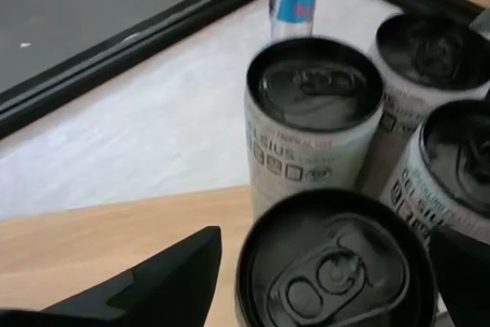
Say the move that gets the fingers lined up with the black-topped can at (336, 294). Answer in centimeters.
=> Right by 0.2 centimetres / down by 0.5 centimetres
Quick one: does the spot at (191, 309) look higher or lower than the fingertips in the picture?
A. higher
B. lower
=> B.
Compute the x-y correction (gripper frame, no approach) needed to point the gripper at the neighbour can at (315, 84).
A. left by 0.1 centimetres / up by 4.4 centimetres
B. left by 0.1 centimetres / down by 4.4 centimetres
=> A.
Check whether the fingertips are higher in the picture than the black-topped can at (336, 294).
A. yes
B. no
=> A.
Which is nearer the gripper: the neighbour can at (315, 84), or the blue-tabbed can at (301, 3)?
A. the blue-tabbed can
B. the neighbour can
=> B.
